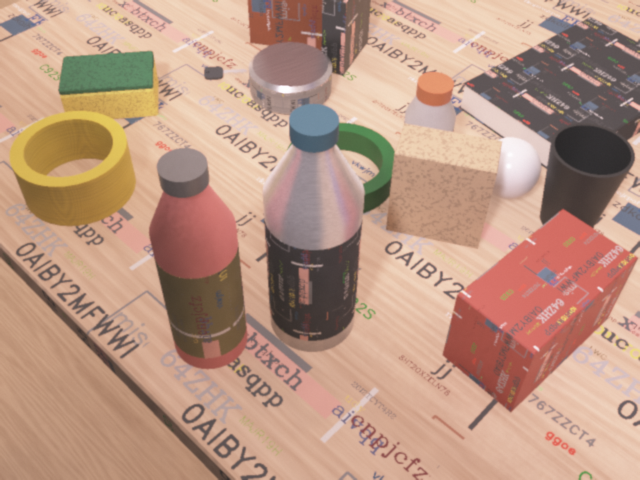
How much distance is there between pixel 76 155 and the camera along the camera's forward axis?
0.707m

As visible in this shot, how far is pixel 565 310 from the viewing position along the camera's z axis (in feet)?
1.654

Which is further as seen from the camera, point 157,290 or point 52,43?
point 52,43

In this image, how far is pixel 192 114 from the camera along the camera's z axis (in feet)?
2.488

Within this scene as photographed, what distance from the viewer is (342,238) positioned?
0.483m

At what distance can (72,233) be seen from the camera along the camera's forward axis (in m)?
0.648

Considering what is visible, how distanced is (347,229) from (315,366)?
0.433 feet

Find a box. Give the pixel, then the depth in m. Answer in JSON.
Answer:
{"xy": [442, 185], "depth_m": 0.599}

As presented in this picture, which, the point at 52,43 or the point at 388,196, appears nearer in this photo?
the point at 388,196

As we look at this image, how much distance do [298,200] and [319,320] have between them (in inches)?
4.49

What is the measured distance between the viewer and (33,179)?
0.623m

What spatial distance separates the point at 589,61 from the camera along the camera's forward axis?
0.776 meters

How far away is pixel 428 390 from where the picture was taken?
0.549m

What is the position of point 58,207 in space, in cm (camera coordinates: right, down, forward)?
(-22.2, -2.8, 63.6)

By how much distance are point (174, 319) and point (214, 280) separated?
58 millimetres

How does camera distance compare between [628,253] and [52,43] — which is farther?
[52,43]

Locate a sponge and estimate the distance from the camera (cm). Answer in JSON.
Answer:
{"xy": [111, 84], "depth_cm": 72.4}

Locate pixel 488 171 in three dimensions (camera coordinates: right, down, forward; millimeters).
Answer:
(130, -53, 576)

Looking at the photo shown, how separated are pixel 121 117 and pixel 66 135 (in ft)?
0.248
